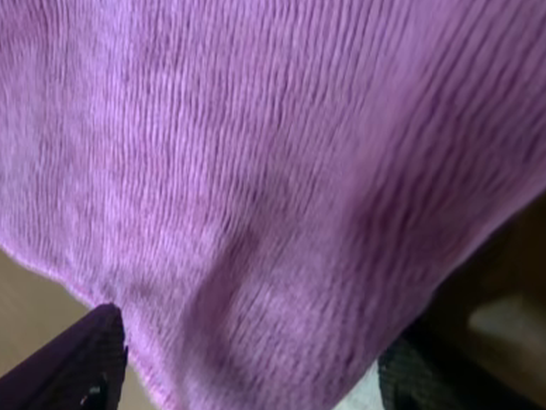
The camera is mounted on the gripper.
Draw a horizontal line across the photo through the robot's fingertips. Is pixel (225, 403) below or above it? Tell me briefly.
Pixel (225, 403) appears below the robot's fingertips in the photo.
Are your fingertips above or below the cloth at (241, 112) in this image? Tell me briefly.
In the image, the fingertips are below the cloth at (241, 112).
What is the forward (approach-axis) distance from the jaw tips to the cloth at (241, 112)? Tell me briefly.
Roughly 2.8 centimetres ahead of the tips.
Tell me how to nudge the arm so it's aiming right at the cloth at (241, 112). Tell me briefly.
About 0.1 centimetres to the left and 4.0 centimetres up.
